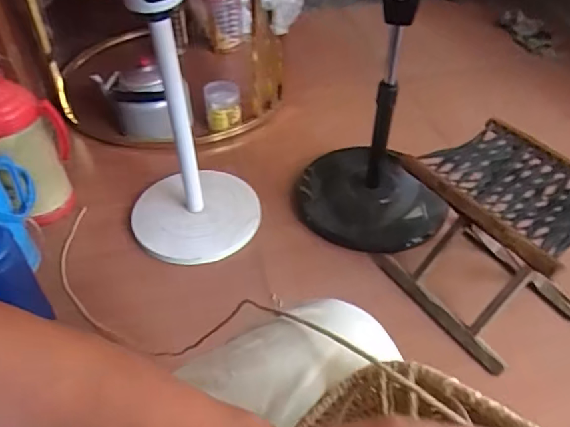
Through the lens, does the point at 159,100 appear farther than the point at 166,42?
Yes

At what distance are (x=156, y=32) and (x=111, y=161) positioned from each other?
0.62m

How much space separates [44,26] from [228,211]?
687mm

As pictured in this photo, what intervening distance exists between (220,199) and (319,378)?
0.82 meters

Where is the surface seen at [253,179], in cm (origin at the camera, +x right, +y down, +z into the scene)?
(-8.6, -9.1, 135.0)

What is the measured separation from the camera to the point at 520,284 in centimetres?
91.2

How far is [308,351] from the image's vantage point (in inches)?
16.03

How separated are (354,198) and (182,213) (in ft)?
1.34

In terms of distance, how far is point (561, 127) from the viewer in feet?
5.03

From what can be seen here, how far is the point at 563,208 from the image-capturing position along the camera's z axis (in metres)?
0.83

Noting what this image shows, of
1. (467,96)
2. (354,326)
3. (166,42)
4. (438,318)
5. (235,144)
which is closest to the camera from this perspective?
(354,326)

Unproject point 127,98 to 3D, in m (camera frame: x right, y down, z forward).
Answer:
(-0.399, -0.292, 1.259)

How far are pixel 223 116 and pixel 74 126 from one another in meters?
0.40

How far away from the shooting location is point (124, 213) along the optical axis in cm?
117.9

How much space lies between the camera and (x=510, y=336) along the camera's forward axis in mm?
923

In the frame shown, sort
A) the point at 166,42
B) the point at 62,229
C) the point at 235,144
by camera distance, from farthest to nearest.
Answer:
1. the point at 235,144
2. the point at 62,229
3. the point at 166,42

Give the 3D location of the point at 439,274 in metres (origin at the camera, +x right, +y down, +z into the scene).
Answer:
(0.335, 0.132, 1.109)

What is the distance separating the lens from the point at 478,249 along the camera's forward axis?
3.559ft

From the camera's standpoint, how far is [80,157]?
4.656ft

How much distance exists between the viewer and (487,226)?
0.80m

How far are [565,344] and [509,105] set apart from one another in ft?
3.15

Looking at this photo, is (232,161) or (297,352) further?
(232,161)

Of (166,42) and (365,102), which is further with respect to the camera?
(365,102)
